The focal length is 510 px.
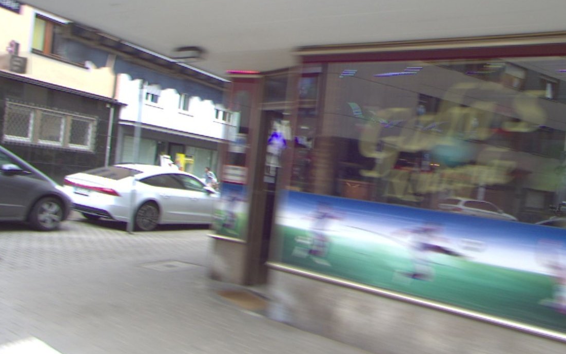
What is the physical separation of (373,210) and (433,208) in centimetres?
51

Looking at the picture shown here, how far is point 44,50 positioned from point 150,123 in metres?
5.82

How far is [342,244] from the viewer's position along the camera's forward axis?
434 cm

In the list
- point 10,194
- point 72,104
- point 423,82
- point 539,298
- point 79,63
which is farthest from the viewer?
point 72,104

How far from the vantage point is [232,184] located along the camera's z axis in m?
6.29

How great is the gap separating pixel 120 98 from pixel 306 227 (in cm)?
2110

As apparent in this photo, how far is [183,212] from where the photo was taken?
41.4ft

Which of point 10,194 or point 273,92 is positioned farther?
point 10,194

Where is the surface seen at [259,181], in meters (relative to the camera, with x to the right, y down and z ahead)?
(-0.29, 0.05, 6.65)

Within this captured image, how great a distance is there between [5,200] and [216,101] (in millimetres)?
3774

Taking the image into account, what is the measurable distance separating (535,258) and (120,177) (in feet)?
32.3

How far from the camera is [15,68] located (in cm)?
1813

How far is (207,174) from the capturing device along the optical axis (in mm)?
26972

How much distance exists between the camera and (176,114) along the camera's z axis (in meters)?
27.1

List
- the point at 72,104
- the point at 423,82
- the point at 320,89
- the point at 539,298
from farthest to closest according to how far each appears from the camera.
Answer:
the point at 72,104 → the point at 423,82 → the point at 320,89 → the point at 539,298

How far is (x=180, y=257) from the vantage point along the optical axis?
8029 mm

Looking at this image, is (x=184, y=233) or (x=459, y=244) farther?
(x=184, y=233)

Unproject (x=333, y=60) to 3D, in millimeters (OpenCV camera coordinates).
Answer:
(450, -983, 4465)

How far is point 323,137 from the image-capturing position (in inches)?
185

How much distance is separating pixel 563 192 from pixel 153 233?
947 centimetres

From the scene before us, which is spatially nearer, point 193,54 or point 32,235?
point 193,54

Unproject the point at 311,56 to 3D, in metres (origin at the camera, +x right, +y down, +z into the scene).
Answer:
(0.27, -1.04, 4.60)

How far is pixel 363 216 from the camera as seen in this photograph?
4.22 m
